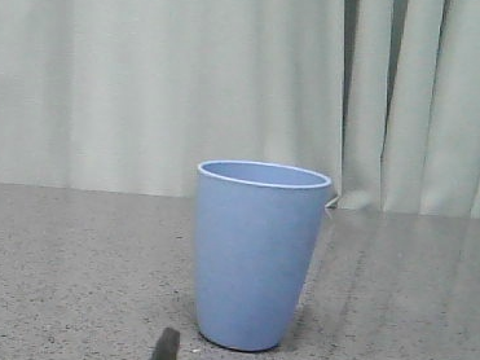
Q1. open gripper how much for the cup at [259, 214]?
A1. 6.7 cm

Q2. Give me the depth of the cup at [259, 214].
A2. 34.4 cm

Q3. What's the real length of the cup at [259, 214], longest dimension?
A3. 12.0 cm

